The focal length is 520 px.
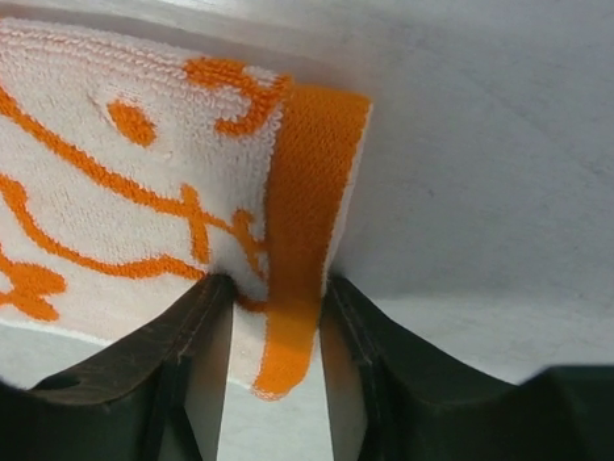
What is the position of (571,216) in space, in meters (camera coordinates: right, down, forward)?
(0.059, -0.003, 0.118)

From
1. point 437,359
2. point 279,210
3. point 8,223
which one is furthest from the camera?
point 8,223

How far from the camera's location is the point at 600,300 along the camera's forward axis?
0.136m

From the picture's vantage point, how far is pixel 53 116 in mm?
106

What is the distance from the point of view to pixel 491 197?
0.118 metres

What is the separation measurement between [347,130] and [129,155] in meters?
0.048

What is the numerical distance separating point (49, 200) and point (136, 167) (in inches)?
1.17

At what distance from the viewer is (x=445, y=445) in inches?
1.99

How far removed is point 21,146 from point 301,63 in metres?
0.067

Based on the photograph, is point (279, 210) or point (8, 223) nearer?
point (279, 210)

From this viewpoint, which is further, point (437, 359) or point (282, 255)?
point (282, 255)

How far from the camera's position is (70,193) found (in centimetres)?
12.2

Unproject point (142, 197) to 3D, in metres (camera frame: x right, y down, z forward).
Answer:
(-0.039, -0.008, 0.119)

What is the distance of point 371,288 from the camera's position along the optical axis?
14.8cm

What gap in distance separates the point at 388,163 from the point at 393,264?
34mm

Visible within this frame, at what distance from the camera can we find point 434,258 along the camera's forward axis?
135 mm

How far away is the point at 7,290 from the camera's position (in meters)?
0.159
